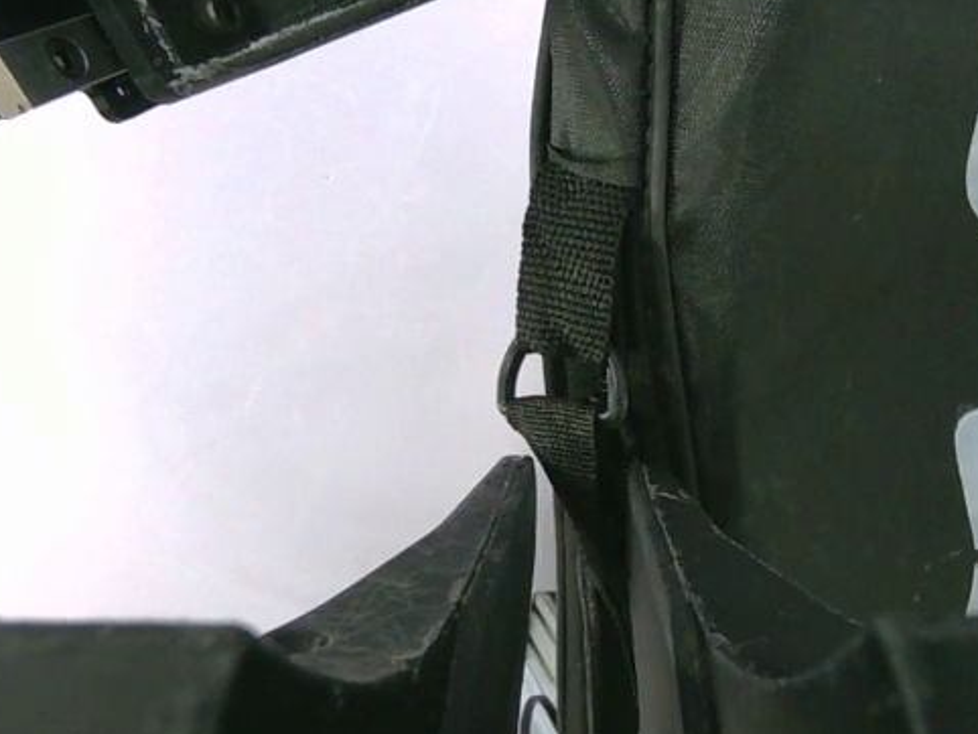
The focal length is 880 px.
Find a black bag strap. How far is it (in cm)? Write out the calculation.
Location: (581, 207)
Endpoints: (549, 475), (597, 181)
Size in the image = √((597 - 549)² + (475 - 181)²) = 298 px
Real size ≈ 4.7 cm
Distance from the camera = focal length · real size / size in the image = 880 · 4.7 / 298 = 13.9 cm
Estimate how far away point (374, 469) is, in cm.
68.5
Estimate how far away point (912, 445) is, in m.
0.181
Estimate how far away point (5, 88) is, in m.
0.120
